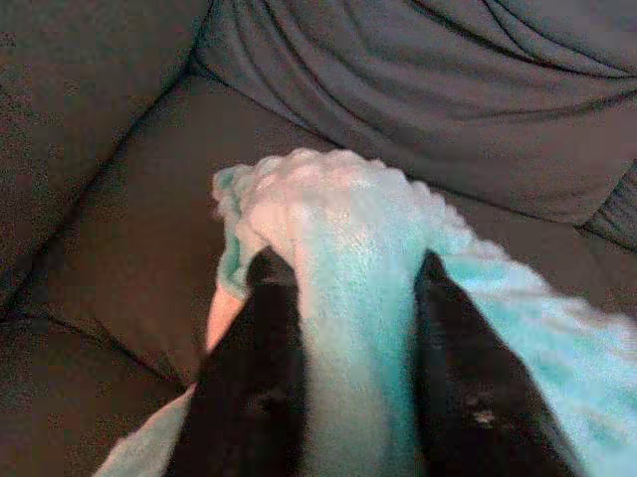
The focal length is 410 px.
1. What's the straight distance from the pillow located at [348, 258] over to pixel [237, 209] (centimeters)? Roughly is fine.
6 cm.
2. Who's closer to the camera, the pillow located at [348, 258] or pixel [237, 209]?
The pillow located at [348, 258].
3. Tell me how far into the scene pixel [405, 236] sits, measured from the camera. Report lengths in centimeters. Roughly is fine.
10 cm.
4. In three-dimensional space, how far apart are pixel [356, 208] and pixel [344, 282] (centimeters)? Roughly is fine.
2 cm.
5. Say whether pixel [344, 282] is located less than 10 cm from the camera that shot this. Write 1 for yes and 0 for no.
1
